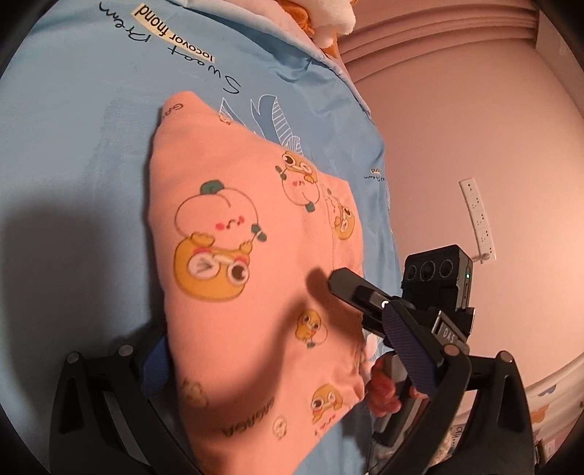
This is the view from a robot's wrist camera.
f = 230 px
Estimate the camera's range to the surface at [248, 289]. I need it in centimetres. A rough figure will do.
9 cm
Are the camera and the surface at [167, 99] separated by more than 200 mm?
Nope
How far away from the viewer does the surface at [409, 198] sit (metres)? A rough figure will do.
1.04 m
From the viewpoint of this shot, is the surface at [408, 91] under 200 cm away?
Yep
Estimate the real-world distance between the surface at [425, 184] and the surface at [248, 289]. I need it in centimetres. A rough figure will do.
118 cm
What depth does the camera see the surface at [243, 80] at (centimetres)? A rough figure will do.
20 cm
